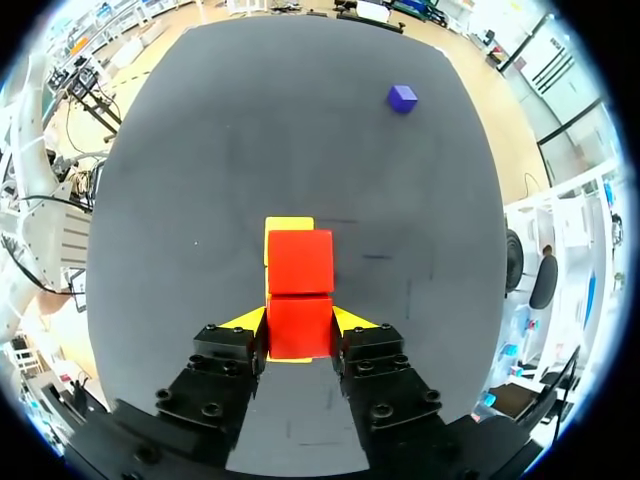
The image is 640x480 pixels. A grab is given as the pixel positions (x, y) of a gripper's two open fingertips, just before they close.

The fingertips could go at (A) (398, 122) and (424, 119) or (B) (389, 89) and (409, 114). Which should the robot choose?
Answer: B

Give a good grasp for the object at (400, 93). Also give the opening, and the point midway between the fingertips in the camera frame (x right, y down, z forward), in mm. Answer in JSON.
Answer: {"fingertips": [[387, 90], [413, 112]], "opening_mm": 52, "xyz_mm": [142, -197, 248]}

